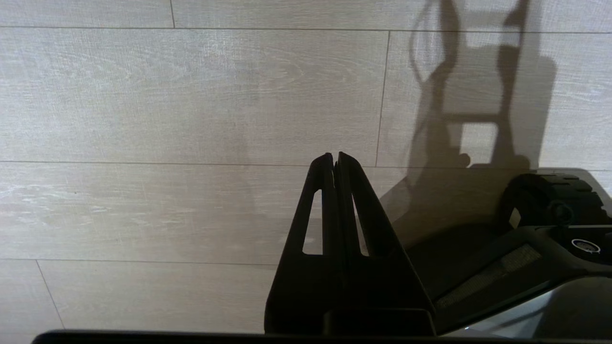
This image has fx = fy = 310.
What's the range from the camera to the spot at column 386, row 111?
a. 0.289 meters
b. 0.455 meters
b.
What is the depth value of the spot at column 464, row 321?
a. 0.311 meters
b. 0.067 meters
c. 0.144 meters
a.
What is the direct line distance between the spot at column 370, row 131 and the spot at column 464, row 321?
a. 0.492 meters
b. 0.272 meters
b.
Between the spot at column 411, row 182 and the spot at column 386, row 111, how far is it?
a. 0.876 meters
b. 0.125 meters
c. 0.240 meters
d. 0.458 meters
b.
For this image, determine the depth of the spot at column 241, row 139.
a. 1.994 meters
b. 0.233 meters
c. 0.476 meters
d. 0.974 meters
c.
